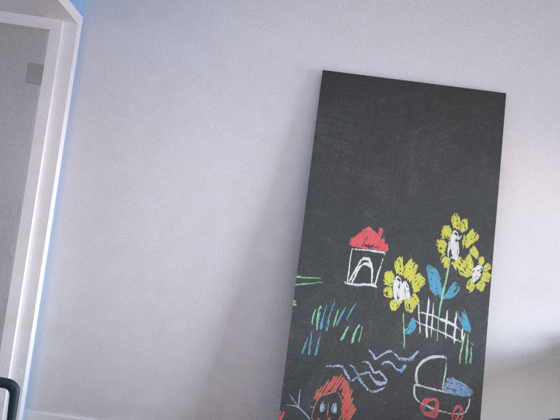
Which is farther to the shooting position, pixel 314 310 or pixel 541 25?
pixel 541 25

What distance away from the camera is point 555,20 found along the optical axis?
3.43 m

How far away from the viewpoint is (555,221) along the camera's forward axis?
132 inches

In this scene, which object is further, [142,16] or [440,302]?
[142,16]

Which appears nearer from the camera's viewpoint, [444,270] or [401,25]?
[444,270]

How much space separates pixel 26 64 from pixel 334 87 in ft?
5.17

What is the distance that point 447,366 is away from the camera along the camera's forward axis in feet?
10.2

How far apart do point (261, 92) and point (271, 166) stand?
40 cm

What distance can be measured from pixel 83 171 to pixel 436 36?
198 cm

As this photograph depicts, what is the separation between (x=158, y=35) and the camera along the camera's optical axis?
3.43 metres

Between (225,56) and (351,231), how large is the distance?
1.13 meters

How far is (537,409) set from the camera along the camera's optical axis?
3.26 metres

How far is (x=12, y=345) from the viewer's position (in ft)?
10.4

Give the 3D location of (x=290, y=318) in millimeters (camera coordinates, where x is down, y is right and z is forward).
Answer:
(555, 56, 3305)

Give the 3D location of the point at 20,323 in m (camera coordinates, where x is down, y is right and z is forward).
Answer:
(0.57, -1.30, 3.21)

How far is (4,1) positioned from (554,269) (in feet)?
10.5

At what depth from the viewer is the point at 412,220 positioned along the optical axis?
324 centimetres

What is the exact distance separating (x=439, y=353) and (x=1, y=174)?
2.35m

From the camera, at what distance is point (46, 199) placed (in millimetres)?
3267

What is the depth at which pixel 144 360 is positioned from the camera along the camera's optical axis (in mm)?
3289

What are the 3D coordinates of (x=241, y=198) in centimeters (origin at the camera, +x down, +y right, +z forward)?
(-6, -20, 336)
